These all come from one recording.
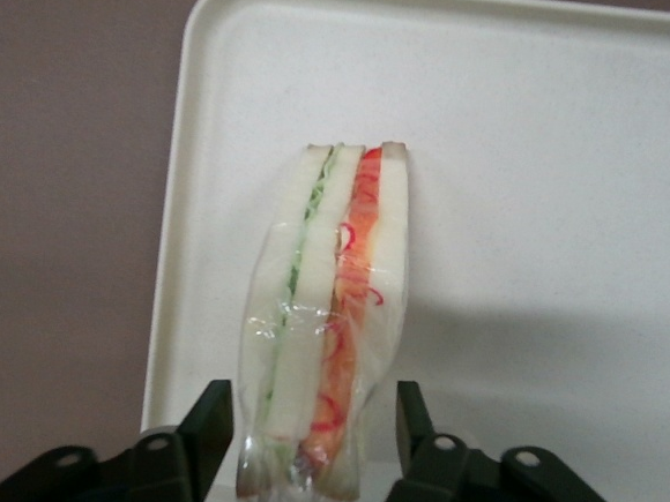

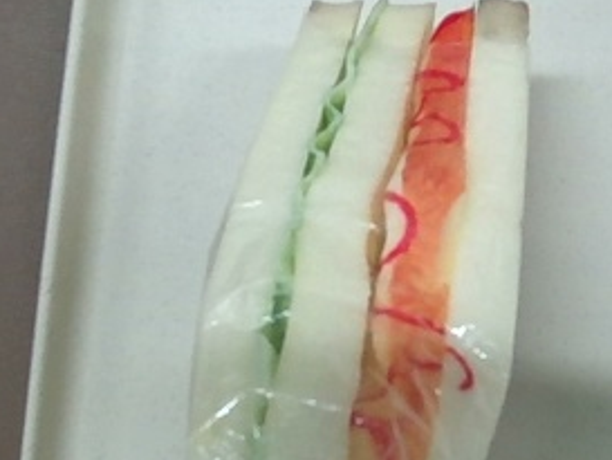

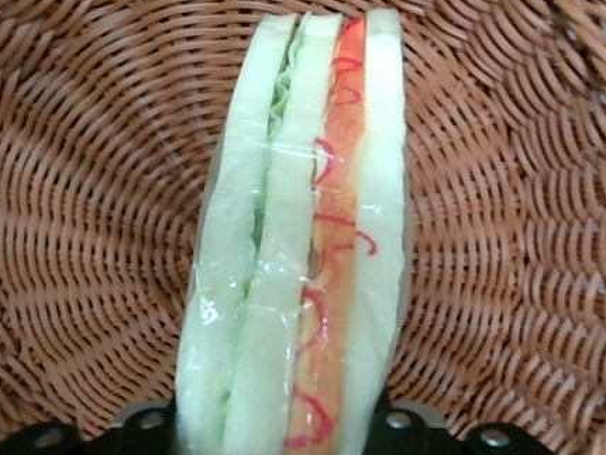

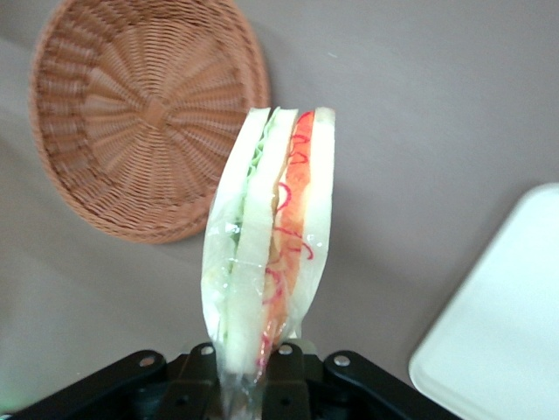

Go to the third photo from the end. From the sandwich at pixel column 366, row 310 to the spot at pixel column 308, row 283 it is 1 centimetre.
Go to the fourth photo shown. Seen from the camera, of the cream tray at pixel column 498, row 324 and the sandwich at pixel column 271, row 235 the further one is the cream tray.
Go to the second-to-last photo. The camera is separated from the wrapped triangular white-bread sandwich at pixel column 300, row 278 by 13 centimetres.
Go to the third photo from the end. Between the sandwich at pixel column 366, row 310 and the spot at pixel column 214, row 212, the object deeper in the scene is the spot at pixel column 214, row 212.
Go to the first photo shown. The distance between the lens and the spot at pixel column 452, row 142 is 21 centimetres.
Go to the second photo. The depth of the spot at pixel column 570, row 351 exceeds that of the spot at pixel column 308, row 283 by 6 centimetres.
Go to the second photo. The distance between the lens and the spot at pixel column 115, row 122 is 24 centimetres.
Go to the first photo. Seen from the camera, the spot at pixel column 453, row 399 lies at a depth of 21 centimetres.
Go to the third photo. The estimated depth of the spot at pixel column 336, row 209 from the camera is 14 centimetres.
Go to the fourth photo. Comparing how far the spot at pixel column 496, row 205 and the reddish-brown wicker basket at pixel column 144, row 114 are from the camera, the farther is the reddish-brown wicker basket at pixel column 144, row 114.
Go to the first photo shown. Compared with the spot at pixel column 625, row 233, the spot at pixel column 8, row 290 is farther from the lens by 4 centimetres.
